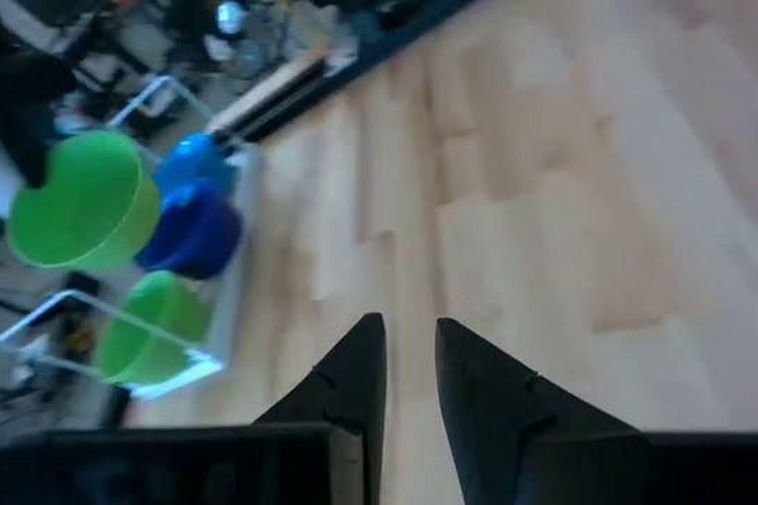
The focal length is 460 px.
Any idea how wide the bright green mini bowl @ (82,222) is, in millimeters?
~116mm.
So how far away from us is the blue bowl @ (194,240) in this picture, in millimeters?
~473mm.
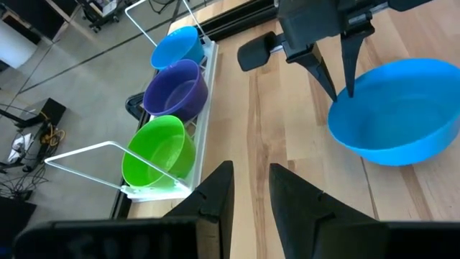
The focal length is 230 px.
Any idea how wide the purple mini bowl @ (176,93) is, in millimeters?
~111mm.
So how far away from us is the green bowl @ (162,142) in this picture, in millimeters?
~407mm.
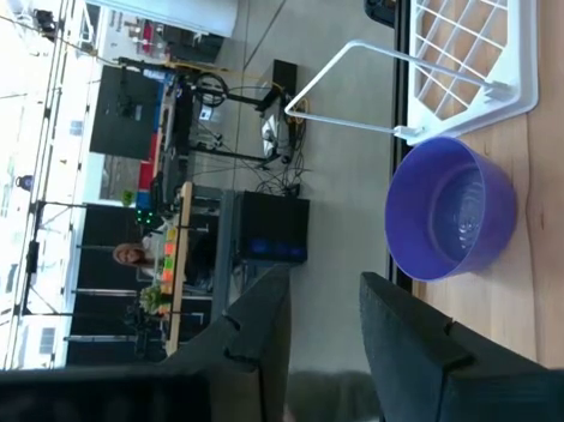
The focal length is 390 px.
So how far away from us is the white rack @ (495,82) in this picture, in millimeters?
~290mm.
